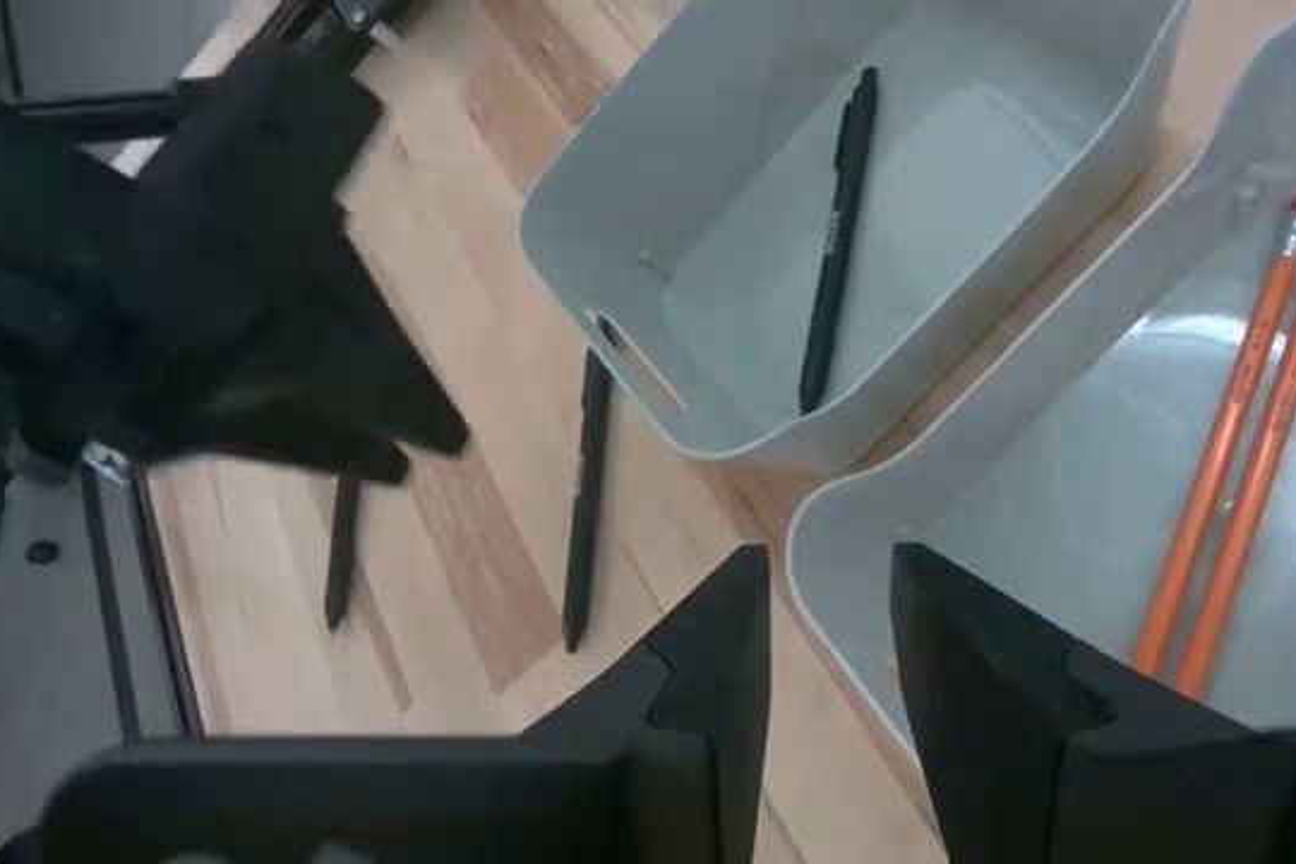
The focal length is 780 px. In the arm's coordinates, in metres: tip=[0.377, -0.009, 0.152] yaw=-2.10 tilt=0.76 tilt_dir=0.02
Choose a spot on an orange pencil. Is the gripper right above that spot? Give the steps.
Orange pencil: at (1273, 298)
Going straight down, the gripper lands at: (1012, 616)
Gap right in the image ~ 0.083 m
Gap up in the image ~ 0.090 m
Image right, in the arm's axes = (cos(yaw), sin(yaw)) = (cos(-2.10), sin(-2.10)) = (-0.505, -0.863)
Image up, in the arm's axes = (-sin(yaw), cos(yaw)) = (0.863, -0.505)
Move = gap right * image right + gap up * image up = 0.083 * (-0.505, -0.863) + 0.090 * (0.863, -0.505) = (0.036, -0.117) m
Target = tip + move = (0.377, -0.009) + (0.036, -0.117) = (0.413, -0.126) m
Distance to move = sqrt(0.036**2 + (-0.117)**2) = 0.122 m
Lined up (within 0.02 m)? 0.122 >= 0.02, so no
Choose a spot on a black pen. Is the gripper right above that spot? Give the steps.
Black pen: at (853, 154)
Going straight down, the gripper lands at: (1012, 616)
Gap right in the image ~ -0.045 m
Gap up in the image ~ 0.179 m
Image right, in the arm's axes = (cos(yaw), sin(yaw)) = (cos(-2.10), sin(-2.10)) = (-0.505, -0.863)
Image up, in the arm's axes = (-sin(yaw), cos(yaw)) = (0.863, -0.505)
Move = gap right * image right + gap up * image up = -0.045 * (-0.505, -0.863) + 0.179 * (0.863, -0.505) = (0.177, -0.052) m
Target = tip + move = (0.377, -0.009) + (0.177, -0.052) = (0.554, -0.061) m
Distance to move = sqrt(0.177**2 + (-0.052)**2) = 0.184 m
Lined up (within 0.02 m)? 0.184 >= 0.02, so no
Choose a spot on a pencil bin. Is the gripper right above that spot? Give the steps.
Pencil bin: at (675, 212)
Going straight down, the gripper lands at: (1012, 616)
Gap right in the image ~ -0.116 m
Gap up in the image ~ 0.163 m
Image right, in the arm's axes = (cos(yaw), sin(yaw)) = (cos(-2.10), sin(-2.10)) = (-0.505, -0.863)
Image up, in the arm's axes = (-sin(yaw), cos(yaw)) = (0.863, -0.505)
Move = gap right * image right + gap up * image up = -0.116 * (-0.505, -0.863) + 0.163 * (0.863, -0.505) = (0.199, 0.018) m
Target = tip + move = (0.377, -0.009) + (0.199, 0.018) = (0.576, 0.009) m
Distance to move = sqrt(0.199**2 + 0.018**2) = 0.200 m
Lined up (within 0.02 m)? 0.200 >= 0.02, so no
